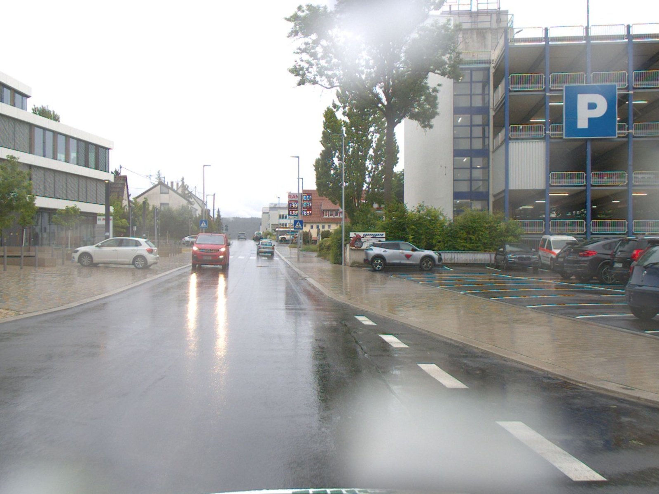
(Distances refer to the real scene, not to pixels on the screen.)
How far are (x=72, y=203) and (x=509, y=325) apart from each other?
74388 mm

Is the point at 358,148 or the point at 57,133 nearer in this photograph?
the point at 358,148

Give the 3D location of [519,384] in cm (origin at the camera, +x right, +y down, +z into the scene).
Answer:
(212, 146, 750)

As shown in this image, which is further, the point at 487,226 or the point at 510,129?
the point at 510,129

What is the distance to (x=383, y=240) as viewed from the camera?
35972 mm

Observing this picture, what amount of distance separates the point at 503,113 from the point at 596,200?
9.44m

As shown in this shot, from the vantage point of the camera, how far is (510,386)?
7405 millimetres

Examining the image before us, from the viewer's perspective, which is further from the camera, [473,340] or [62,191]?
[62,191]

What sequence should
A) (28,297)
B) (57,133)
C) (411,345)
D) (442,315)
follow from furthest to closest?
1. (57,133)
2. (28,297)
3. (442,315)
4. (411,345)

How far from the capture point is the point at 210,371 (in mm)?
7864

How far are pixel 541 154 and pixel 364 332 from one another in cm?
3598

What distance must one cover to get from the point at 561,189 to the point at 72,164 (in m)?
56.9

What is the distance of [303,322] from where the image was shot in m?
53.0

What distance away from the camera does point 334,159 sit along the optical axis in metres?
55.2

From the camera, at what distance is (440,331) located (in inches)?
483

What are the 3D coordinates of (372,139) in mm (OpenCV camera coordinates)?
(3634, -8731, 56805)

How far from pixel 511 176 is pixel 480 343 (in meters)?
35.7

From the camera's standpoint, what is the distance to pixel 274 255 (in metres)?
65.7

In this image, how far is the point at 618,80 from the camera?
29.6 ft

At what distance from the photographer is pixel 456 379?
7800mm

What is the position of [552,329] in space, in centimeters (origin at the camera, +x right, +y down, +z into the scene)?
(394, 139, 1192)

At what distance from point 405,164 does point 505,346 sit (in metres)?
53.7

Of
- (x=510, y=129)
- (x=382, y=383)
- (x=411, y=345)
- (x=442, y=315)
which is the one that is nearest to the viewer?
(x=382, y=383)
